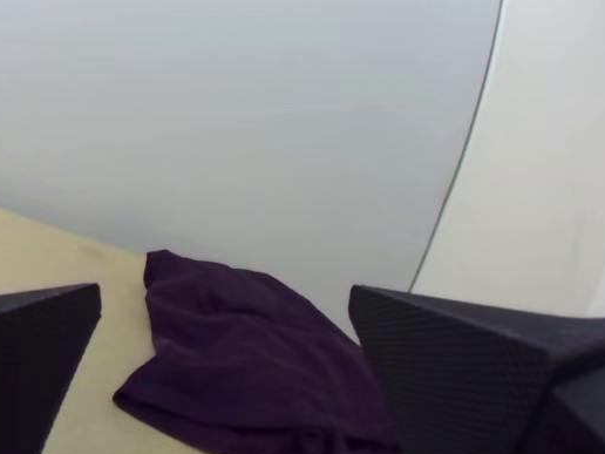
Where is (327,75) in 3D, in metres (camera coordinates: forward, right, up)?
(0.617, 0.046, 0.241)

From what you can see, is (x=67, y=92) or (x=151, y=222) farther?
(x=151, y=222)

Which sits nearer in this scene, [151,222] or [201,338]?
[201,338]

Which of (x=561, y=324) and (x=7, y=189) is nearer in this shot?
(x=561, y=324)

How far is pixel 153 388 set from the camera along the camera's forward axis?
0.852ft

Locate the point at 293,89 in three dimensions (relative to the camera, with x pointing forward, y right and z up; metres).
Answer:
(0.605, -0.010, 0.213)

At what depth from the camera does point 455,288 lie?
33.54 inches

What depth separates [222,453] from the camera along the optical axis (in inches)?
9.56

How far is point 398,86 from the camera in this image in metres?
0.67

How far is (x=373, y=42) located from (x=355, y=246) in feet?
1.18

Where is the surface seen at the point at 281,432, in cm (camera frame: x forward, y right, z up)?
(26.3, -0.9, -14.7)

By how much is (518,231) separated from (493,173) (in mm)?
138

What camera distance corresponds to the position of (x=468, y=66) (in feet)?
2.33

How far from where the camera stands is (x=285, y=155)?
634 millimetres

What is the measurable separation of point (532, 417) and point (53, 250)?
1.609 ft

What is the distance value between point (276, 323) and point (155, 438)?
0.603ft

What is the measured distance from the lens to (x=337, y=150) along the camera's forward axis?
0.66m

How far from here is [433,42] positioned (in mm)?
668

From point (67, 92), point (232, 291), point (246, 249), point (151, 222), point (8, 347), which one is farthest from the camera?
point (246, 249)

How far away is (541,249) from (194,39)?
0.78 meters

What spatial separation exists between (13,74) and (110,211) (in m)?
0.26

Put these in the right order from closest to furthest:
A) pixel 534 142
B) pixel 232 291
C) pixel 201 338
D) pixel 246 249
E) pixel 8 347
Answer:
pixel 8 347 < pixel 201 338 < pixel 232 291 < pixel 246 249 < pixel 534 142

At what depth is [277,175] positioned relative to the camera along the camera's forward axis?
0.64 meters
